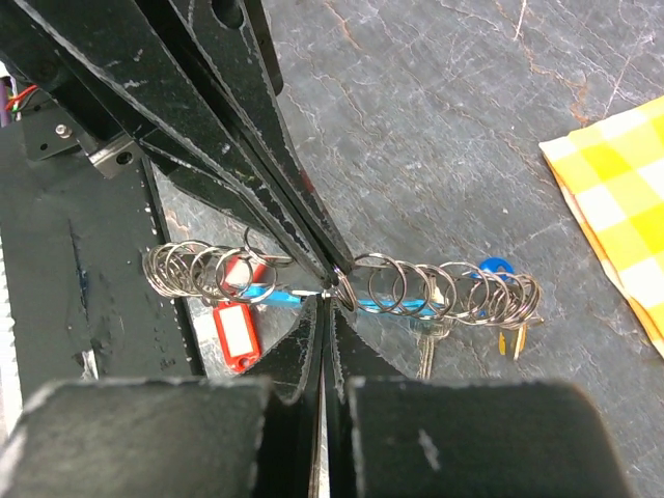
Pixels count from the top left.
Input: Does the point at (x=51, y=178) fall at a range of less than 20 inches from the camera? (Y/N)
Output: Y
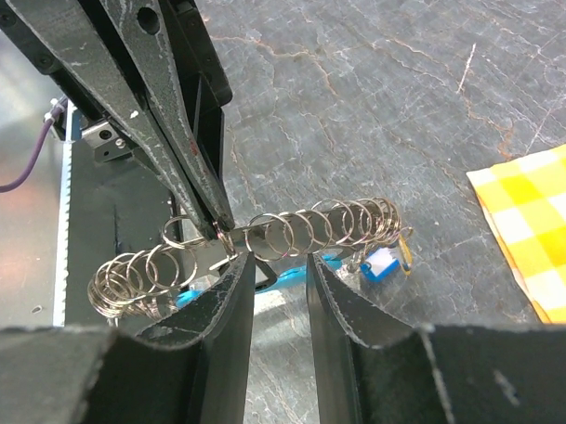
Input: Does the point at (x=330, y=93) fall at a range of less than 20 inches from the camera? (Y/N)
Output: Y
